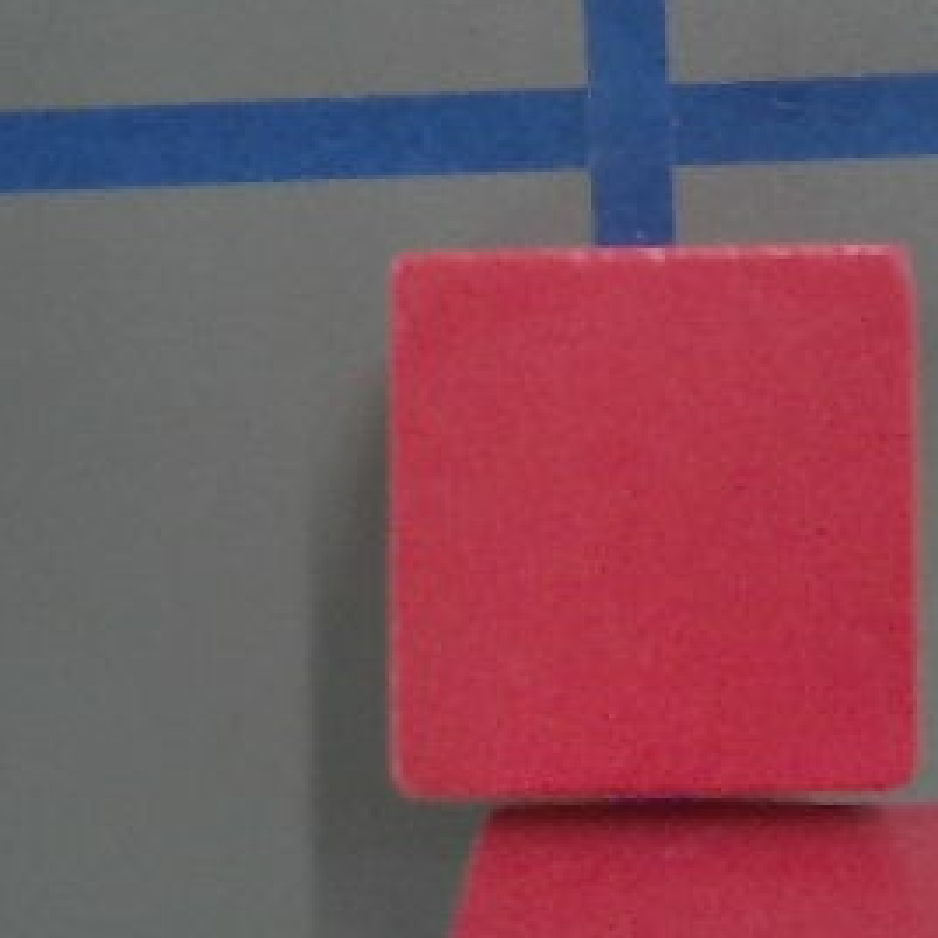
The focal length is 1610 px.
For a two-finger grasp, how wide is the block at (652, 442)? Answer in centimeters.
4.9

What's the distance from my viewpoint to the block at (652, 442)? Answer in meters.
0.153

